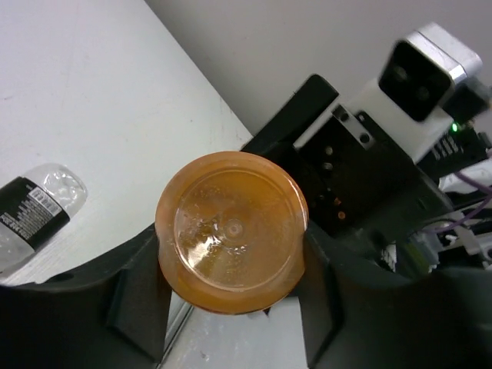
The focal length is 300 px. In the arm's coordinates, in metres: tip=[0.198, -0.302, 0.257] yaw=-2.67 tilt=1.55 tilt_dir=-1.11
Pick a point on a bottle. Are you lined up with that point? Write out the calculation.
Bottle: pixel (231, 214)
Spot straight below the gripper: (236, 221)
Offset right in the picture ≈ -0.014 m
Offset up in the picture ≈ -0.007 m (measured in the arm's xy plane; from this camera angle, the point appears above the landing spot)
Picture right, in the arm's axes = (cos(yaw), sin(yaw)) = (cos(-2.67), sin(-2.67)) = (-0.891, -0.454)
Picture up, in the arm's axes = (-sin(yaw), cos(yaw)) = (0.454, -0.891)
Move = offset right × picture right + offset up × picture up = -0.014 × (-0.891, -0.454) + (-0.007) × (0.454, -0.891) = (0.009, 0.013) m
Goal = tip + move = (0.198, -0.302) + (0.009, 0.013) = (0.207, -0.289) m
Length of the move = √(0.009² + 0.013²) = 0.016 m
Lined up (within 0.02 m)? 0.016 < 0.02, so yes
